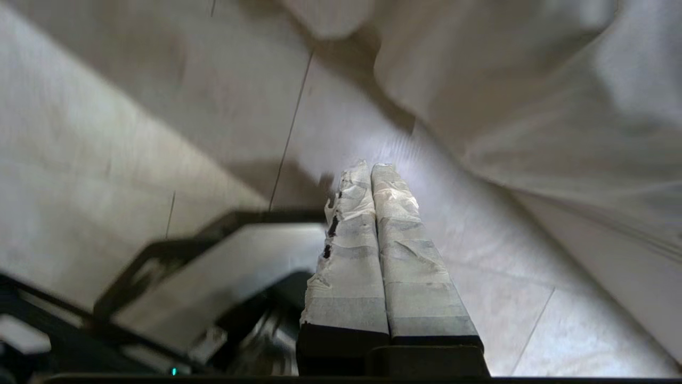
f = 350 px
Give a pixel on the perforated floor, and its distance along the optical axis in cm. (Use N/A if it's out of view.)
N/A
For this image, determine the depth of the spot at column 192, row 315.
47.6 centimeters
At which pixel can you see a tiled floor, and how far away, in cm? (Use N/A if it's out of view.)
column 479, row 277, 80.6 centimeters
